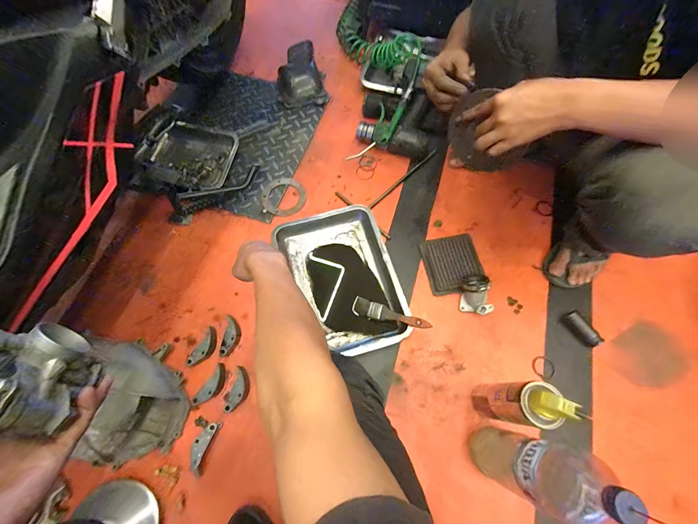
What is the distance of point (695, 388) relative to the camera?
0.610 meters

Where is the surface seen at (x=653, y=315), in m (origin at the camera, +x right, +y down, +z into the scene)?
(0.699, 0.124, 0.682)

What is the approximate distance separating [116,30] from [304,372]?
20.41 inches

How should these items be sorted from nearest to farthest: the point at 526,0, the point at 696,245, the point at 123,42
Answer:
the point at 696,245 → the point at 123,42 → the point at 526,0

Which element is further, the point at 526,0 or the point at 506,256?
the point at 506,256

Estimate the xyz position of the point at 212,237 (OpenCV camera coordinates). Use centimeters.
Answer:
(-34.8, -6.2, 75.8)

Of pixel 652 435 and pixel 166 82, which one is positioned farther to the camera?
pixel 166 82

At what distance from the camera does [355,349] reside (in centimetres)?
61.7

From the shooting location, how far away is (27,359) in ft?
0.810

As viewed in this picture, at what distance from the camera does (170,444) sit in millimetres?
587

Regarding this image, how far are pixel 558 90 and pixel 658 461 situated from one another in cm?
70.9

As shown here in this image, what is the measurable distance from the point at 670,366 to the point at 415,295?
55.0cm

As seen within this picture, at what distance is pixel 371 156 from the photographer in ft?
2.819

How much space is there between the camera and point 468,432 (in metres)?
0.589

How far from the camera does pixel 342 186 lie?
828 mm

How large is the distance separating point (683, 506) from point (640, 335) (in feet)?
1.036

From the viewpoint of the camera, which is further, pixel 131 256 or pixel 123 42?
pixel 131 256

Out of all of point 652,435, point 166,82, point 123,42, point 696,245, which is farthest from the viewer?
point 166,82

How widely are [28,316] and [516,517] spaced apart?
2.838 ft

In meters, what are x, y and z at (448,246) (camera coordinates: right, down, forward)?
(0.253, -0.039, 0.753)

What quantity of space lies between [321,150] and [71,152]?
1.917 ft

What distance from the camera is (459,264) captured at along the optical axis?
721 mm

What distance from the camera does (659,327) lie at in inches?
26.26
